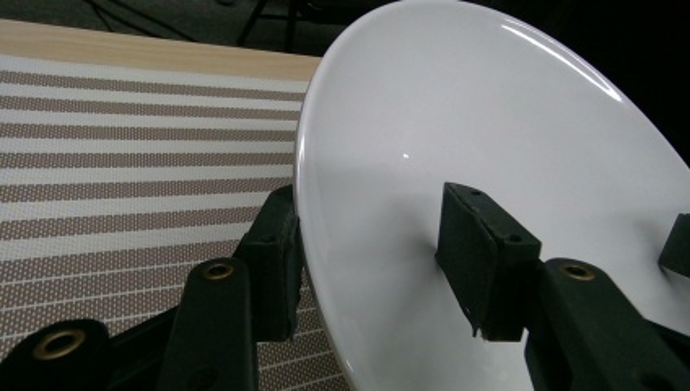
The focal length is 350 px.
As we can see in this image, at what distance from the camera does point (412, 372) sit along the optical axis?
0.087 meters

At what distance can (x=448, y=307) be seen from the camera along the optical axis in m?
0.097

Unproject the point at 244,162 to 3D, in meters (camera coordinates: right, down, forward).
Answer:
(-0.071, -0.024, 0.250)

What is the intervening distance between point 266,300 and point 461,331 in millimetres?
55

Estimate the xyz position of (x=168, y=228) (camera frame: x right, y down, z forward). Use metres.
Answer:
(-0.104, 0.019, 0.207)

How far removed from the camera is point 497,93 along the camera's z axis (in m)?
0.168

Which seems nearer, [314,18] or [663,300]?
[663,300]

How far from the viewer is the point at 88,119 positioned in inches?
8.93

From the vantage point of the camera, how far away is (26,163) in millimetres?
200

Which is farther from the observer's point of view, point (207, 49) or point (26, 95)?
point (207, 49)

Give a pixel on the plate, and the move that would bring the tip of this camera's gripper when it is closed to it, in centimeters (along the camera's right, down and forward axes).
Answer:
(490, 123), offset (5.8, -4.1, 5.1)

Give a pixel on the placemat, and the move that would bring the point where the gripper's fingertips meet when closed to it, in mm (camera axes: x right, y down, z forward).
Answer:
(122, 163), offset (-148, -27, 106)

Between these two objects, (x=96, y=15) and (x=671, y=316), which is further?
(x=96, y=15)

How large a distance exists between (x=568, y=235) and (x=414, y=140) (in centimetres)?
8.7

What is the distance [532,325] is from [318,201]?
5.8 cm

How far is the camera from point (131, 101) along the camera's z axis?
0.245m

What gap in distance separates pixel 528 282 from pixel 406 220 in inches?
1.64

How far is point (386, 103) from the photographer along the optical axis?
131mm

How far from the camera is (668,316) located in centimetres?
14.3
